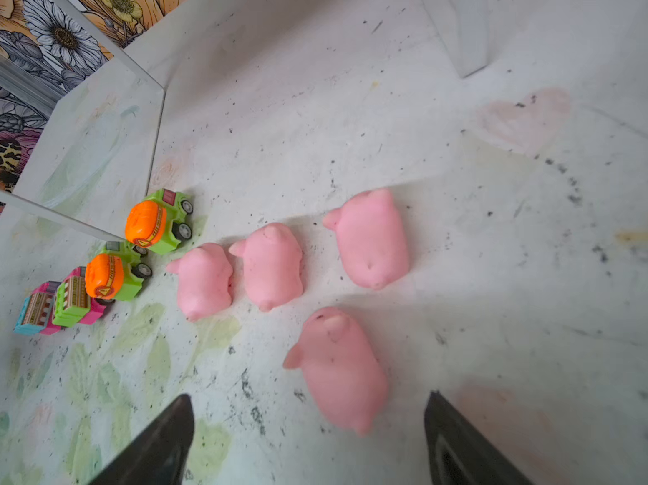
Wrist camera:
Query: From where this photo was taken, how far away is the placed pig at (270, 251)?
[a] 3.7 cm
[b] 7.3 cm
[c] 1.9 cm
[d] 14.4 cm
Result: [d]
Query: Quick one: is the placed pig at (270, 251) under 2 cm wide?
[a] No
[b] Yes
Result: [a]
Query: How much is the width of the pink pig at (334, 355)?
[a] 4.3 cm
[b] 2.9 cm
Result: [b]
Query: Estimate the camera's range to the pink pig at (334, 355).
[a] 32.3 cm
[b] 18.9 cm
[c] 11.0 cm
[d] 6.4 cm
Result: [c]
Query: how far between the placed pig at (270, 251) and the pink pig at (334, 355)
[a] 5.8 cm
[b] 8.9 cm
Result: [a]
